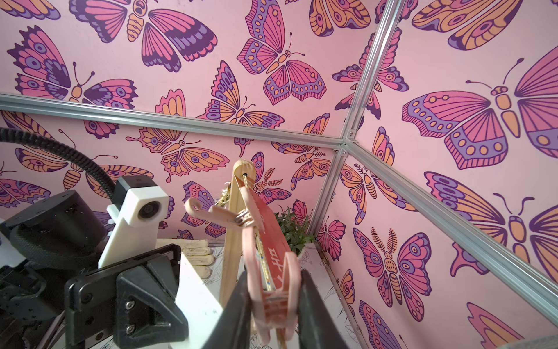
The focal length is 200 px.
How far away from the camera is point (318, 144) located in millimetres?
635

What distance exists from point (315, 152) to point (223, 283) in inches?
18.42

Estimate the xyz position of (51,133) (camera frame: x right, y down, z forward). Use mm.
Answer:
(-554, -86, 488)

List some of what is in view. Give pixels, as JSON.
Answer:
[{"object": "peg", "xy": [271, 271]}]

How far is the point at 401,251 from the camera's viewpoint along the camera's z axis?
46.1 cm

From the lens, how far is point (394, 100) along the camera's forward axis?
50.5 cm

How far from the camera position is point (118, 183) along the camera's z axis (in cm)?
18.4

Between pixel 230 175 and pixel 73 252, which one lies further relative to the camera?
pixel 230 175

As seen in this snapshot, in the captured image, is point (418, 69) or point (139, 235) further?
point (418, 69)

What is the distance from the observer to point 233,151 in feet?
2.003

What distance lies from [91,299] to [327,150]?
25.20 inches

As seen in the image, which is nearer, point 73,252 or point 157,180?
point 73,252

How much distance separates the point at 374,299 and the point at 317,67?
2.003 feet

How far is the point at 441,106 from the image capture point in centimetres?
39.8

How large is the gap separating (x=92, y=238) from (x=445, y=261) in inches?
22.05

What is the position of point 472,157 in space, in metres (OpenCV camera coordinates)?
(0.352, -0.022, 0.346)

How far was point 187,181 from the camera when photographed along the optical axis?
62.2 centimetres

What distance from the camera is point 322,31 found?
1.684 feet
